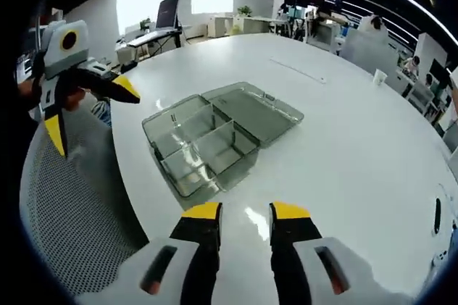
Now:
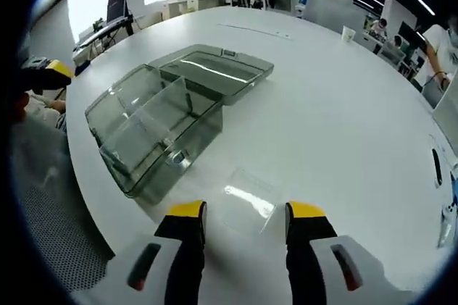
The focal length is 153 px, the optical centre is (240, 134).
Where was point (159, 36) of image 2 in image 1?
[205, 57]
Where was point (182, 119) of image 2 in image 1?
[226, 149]
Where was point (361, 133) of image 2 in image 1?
[366, 182]
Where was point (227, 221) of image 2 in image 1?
[245, 230]
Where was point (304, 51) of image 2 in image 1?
[334, 98]
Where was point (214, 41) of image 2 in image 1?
[257, 77]
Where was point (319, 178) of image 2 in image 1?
[318, 213]
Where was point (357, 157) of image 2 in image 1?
[355, 202]
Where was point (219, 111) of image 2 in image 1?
[257, 152]
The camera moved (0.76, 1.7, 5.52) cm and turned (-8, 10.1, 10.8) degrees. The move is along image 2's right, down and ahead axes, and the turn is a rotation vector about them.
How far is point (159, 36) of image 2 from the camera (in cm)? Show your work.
Match in image 1: (205, 57)
Lens distortion: too large to triangulate
Depth ≈ 41.2 cm
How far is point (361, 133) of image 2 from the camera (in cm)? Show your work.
Match in image 1: (366, 182)
Lens distortion: too large to triangulate
Depth ≈ 17.6 cm
